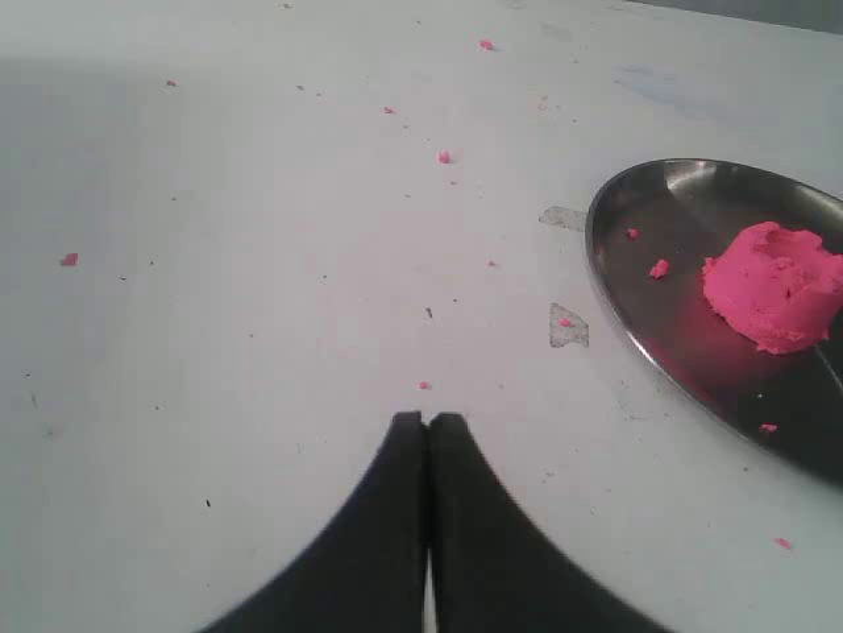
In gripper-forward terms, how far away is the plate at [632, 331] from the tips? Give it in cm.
19.6
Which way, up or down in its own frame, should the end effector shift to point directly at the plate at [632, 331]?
down
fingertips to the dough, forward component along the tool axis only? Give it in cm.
20.9
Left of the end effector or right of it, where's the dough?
right
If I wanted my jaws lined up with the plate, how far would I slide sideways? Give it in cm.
right 10.4
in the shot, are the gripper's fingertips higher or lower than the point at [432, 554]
higher
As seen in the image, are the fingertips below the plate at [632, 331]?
yes
